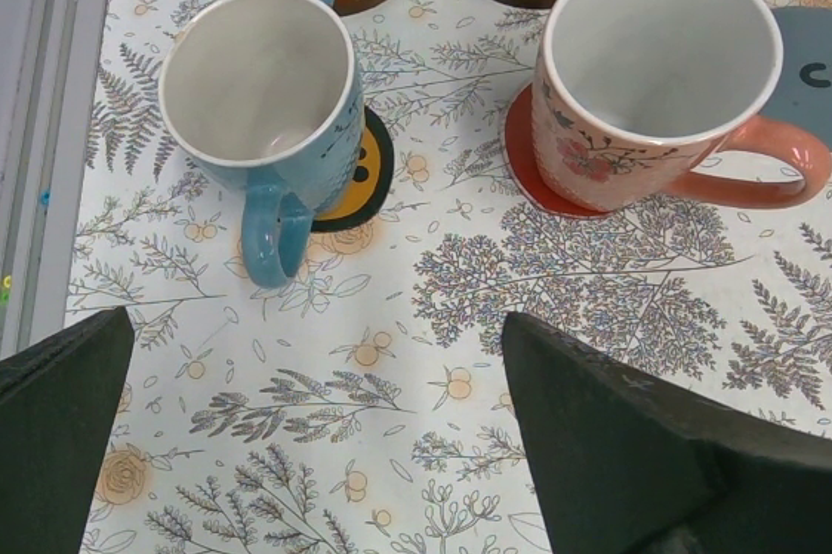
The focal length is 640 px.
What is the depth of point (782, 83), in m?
0.324
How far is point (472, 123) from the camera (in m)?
0.347
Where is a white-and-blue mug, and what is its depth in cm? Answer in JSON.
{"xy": [261, 92], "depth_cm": 32.4}
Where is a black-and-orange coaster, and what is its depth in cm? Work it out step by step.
Pixel: (357, 209)
Edges: (340, 229), (387, 129)
Apparent span = sqrt((387 - 340)**2 + (229 - 129)**2) = 110 px
Real span ~ 6.3 cm
Distance = focal length * real span / apparent span = 640 * 6.3 / 110 = 36.7 cm
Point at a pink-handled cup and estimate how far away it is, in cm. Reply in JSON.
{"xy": [658, 70], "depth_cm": 28.5}
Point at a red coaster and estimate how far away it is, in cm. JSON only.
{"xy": [517, 129], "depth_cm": 34.0}
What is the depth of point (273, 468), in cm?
31.1
